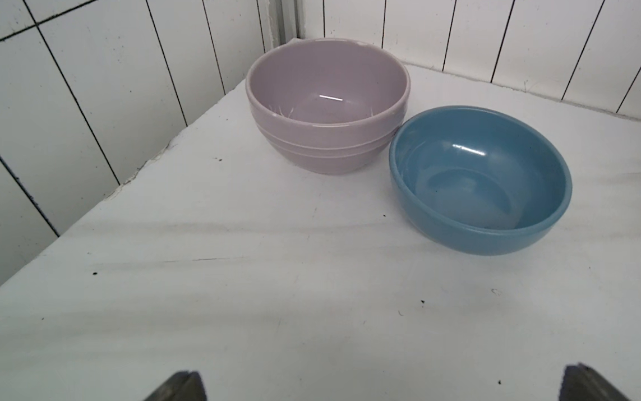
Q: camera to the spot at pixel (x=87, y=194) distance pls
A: About 32 centimetres.
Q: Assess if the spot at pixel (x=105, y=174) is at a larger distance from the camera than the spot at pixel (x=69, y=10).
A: Yep.
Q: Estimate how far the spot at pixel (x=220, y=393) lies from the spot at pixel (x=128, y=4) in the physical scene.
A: About 27 centimetres.
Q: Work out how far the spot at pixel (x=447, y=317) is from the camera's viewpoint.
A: About 21 centimetres.
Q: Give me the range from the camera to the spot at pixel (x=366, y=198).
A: About 27 centimetres.
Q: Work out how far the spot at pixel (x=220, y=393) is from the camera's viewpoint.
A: About 19 centimetres.
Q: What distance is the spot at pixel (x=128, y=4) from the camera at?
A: About 30 centimetres.
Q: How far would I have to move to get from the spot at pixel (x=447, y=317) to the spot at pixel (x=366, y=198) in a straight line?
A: About 9 centimetres.
